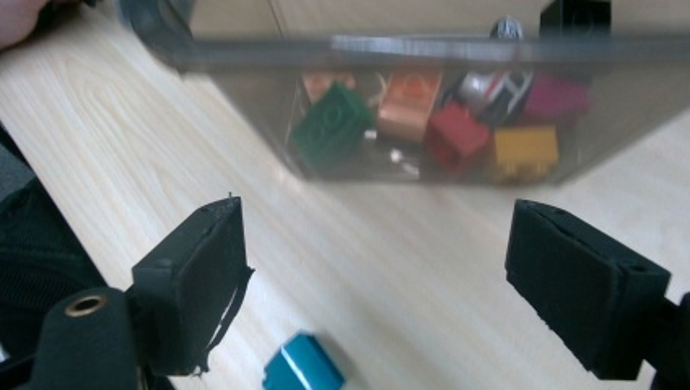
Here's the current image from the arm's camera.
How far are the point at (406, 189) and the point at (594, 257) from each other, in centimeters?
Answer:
I get 16.0 centimeters.
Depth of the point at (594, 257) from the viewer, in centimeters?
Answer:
Close to 6.8 centimeters.
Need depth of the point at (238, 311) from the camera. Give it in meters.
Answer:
0.206 meters.
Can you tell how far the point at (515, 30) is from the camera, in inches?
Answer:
8.1 inches, roughly.
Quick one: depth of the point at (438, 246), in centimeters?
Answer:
Depth: 21.0 centimeters.
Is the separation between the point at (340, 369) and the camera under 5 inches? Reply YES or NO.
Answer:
NO.
